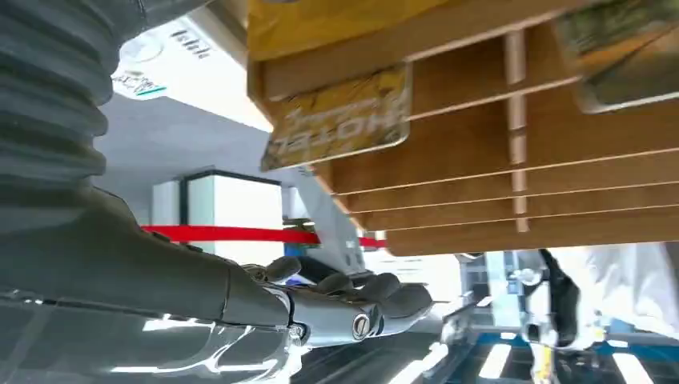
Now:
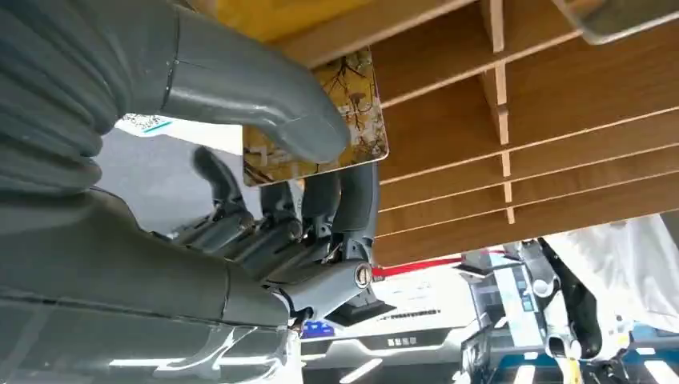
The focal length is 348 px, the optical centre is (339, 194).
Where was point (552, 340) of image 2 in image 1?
[530, 326]
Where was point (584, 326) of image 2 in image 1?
[563, 316]
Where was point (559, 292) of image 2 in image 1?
[545, 282]
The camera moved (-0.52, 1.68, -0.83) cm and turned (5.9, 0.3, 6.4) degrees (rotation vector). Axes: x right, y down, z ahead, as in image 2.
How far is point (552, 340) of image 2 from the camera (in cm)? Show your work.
Same point in image 1: (530, 326)
Lens distortion: small
With the camera's turn undone = (530, 326) rotated by (-5.9, -0.3, -6.4) degrees = (552, 345)
Disparity in y = 345 - 340 = 5 px, too small to triangulate
Estimated depth ≈ 160.7 cm
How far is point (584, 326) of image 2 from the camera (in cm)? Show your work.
Same point in image 1: (563, 316)
Lens distortion: small
With the camera's turn undone = (563, 316) rotated by (-5.9, -0.3, -6.4) degrees = (584, 330)
Disparity in y = 330 - 326 = 4 px, too small to triangulate
Estimated depth ≈ 162.4 cm
